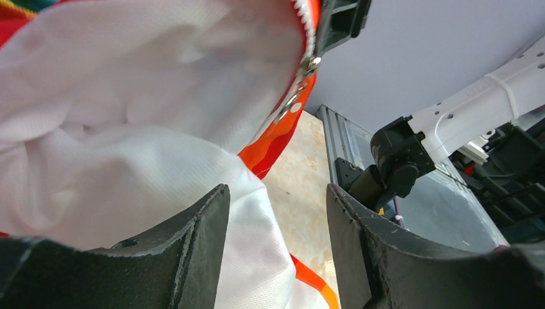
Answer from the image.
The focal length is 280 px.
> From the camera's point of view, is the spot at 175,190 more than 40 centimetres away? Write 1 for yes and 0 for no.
0
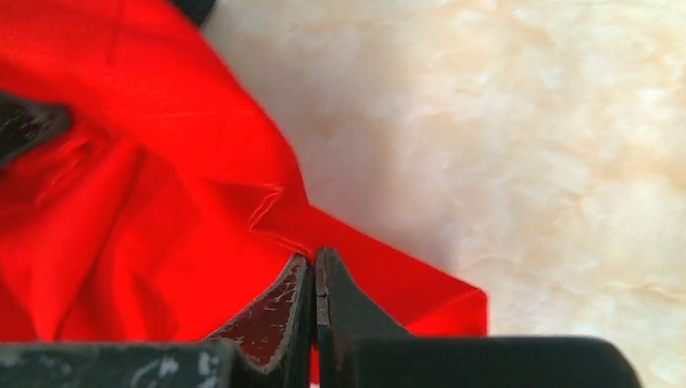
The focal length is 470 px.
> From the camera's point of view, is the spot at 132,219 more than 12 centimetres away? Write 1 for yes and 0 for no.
1
